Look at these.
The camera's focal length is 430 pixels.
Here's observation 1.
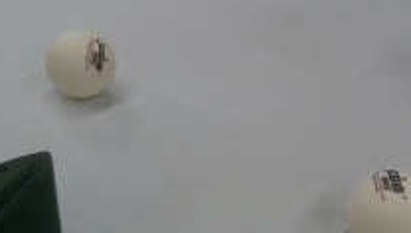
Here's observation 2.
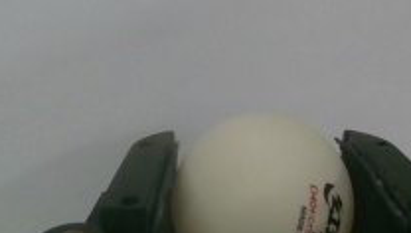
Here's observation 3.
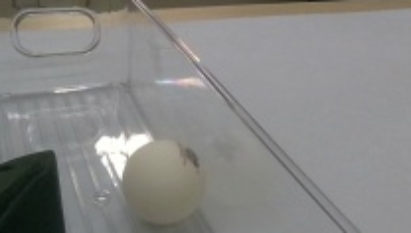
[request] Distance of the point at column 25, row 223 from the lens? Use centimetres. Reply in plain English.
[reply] It's about 7.0 cm away.
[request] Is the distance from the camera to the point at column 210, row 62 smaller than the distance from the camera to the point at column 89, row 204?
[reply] no
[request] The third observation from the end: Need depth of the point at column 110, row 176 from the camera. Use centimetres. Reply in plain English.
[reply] The depth is 21.0 cm.
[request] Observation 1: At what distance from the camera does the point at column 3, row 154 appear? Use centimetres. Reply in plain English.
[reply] Around 21.5 cm.
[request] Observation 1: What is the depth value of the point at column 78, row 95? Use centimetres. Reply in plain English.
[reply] I'd say 25.2 cm.
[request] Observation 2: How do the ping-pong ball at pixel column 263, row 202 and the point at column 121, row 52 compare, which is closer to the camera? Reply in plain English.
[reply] Closer: the ping-pong ball at pixel column 263, row 202
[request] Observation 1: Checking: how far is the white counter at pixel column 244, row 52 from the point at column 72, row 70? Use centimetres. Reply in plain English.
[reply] I get 14.8 cm.
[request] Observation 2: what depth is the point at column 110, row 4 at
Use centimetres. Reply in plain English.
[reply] Around 17.1 cm.
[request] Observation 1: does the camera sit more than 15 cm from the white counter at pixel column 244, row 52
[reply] yes
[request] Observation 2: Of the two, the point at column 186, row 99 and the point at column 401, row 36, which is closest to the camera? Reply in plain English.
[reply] the point at column 186, row 99
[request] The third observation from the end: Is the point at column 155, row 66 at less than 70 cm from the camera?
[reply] yes
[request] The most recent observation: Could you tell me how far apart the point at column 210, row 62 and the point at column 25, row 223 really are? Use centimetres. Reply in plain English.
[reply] Roughly 32.6 cm.
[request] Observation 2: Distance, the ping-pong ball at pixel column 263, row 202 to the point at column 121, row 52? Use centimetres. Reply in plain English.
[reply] It's about 10.0 cm.
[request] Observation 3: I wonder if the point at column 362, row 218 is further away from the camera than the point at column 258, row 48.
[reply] no
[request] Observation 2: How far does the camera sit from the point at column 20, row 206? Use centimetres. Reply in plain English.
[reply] Roughly 12.6 cm.
